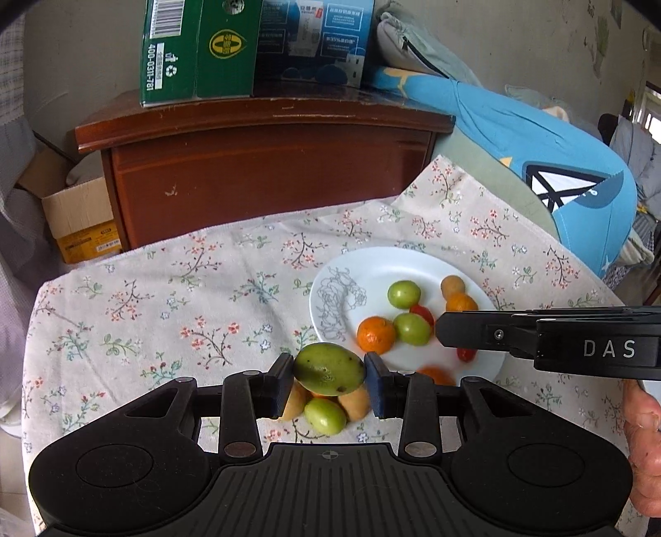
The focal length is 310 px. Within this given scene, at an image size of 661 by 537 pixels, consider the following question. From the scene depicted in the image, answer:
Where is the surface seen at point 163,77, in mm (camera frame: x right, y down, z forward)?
(-158, -196, 209)

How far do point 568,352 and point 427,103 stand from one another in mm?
498

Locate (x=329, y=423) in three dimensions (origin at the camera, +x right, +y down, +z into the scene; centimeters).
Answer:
(-0.2, 9.5, 19.8)

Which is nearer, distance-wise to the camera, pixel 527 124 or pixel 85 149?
pixel 85 149

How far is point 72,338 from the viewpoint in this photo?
0.711 ft

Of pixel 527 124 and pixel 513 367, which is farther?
pixel 527 124

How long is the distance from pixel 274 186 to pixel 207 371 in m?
0.236

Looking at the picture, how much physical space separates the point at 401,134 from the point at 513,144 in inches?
6.31

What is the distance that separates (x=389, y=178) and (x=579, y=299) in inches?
12.74

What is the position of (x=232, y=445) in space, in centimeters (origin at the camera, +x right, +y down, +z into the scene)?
(-2.3, 3.7, 6.2)

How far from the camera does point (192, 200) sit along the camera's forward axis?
1.047 ft

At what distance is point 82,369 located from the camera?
0.659 ft

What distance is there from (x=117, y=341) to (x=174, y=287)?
0.084m

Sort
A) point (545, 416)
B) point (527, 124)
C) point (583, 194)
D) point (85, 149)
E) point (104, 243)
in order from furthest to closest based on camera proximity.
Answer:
point (104, 243)
point (527, 124)
point (583, 194)
point (85, 149)
point (545, 416)

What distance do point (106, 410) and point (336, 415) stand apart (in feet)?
0.604

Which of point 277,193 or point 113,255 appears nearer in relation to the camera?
point 277,193

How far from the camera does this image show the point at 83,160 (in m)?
0.434

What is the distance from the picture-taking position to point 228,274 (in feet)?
1.040

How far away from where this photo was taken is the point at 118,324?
246mm

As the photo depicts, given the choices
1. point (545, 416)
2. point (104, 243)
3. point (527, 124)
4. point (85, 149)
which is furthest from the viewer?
point (104, 243)

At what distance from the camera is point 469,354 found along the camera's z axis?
261mm

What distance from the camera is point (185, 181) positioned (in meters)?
0.300

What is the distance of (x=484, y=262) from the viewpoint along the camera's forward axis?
39.8cm
